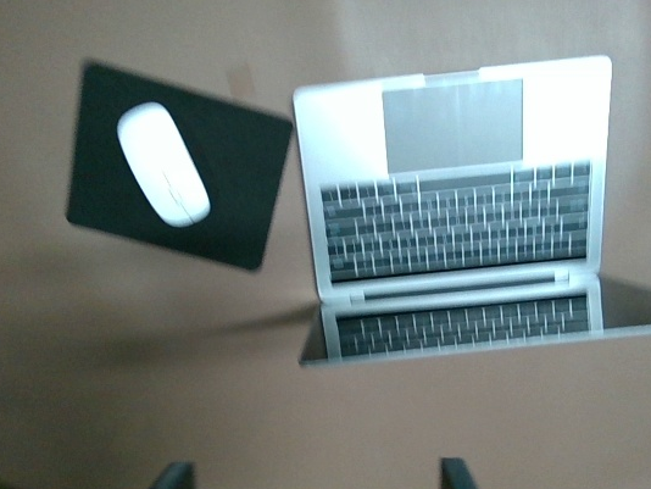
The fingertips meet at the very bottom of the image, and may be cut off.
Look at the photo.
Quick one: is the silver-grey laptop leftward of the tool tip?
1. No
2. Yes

1

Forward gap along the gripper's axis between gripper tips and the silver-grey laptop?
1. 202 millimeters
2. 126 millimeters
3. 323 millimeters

3

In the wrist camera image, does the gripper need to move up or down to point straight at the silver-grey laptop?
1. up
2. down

1

